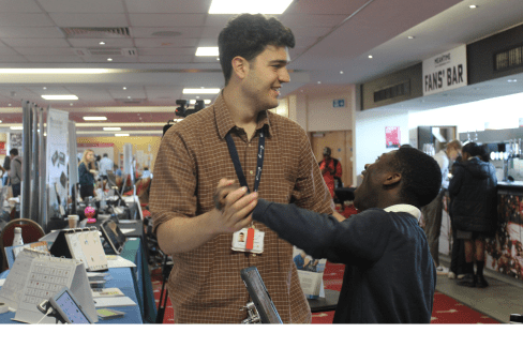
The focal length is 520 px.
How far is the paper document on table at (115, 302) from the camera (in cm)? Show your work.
Opposite edges: (94, 304), (136, 303)
True size ≈ 18.8 cm
Apparent size = sqrt((136 - 94)^2 + (304 - 303)^2) = 42 px
Distance from the camera = focal length * true size / apparent size = 520 * 18.8 / 42 = 232.8 cm
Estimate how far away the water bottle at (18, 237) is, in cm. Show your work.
Opposite edges: (16, 227), (18, 246)
True size ≈ 11.8 cm
Apparent size = sqrt((18 - 16)^2 + (246 - 227)^2) = 19 px
Distance from the camera = focal length * true size / apparent size = 520 * 11.8 / 19 = 322.9 cm
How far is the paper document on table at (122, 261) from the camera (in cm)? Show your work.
Opposite edges: (107, 265), (136, 265)
True size ≈ 18.0 cm
Apparent size = 136 - 107 = 29 px
Distance from the camera = focal length * true size / apparent size = 520 * 18.0 / 29 = 322.8 cm
